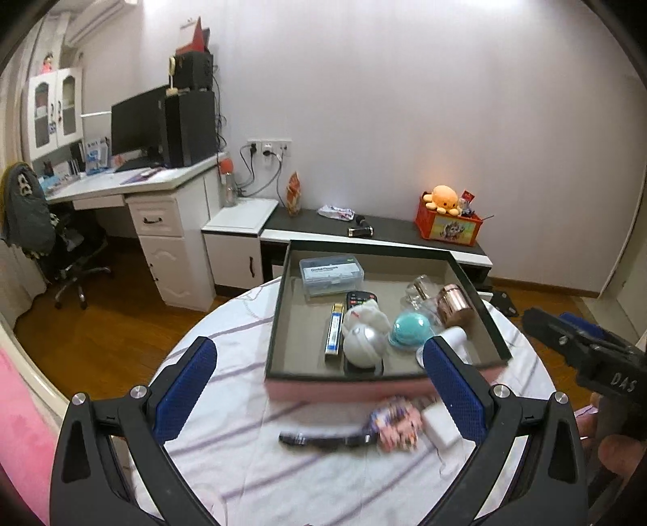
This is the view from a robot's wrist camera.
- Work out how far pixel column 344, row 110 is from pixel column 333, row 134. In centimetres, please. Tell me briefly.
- Somewhere around 14 centimetres.
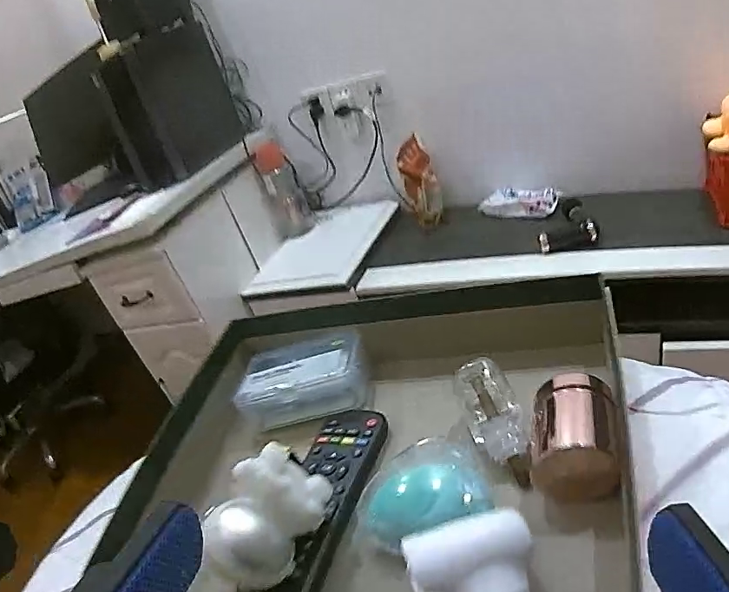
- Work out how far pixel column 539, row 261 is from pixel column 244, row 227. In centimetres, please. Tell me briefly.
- Somewhere around 72 centimetres.
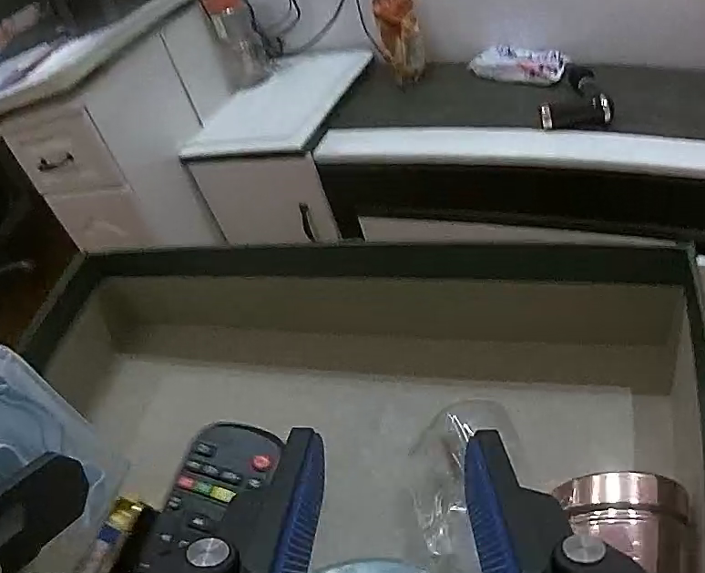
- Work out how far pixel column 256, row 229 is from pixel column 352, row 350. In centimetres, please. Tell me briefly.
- Somewhere around 98 centimetres.
